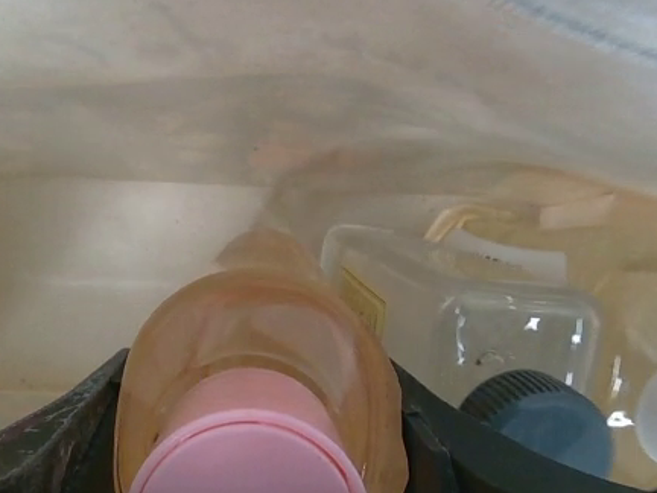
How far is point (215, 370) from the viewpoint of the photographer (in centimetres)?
9.9

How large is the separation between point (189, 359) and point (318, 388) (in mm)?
23

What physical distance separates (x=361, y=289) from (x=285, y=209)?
94mm

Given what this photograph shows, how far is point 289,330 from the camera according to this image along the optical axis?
0.345ft

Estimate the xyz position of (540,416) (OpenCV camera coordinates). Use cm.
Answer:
(4.7, 3.8, 13.5)

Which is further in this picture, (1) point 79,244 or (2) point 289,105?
(1) point 79,244

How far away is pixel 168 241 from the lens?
0.281m

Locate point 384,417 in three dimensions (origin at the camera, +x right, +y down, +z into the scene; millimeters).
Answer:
(10, 30, 105)

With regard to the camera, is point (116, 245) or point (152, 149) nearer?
point (152, 149)

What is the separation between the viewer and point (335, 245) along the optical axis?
287mm

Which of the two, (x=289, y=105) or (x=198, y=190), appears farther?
(x=198, y=190)

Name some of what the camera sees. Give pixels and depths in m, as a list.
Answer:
- pink-capped bottle (241,375): 0.091 m

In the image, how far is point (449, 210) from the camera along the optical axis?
308 mm

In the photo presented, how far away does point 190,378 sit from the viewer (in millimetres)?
99

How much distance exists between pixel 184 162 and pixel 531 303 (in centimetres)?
14.1

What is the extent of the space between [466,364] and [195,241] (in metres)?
0.171

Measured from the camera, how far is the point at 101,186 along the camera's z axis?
27.2 centimetres

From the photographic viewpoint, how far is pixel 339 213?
299 mm
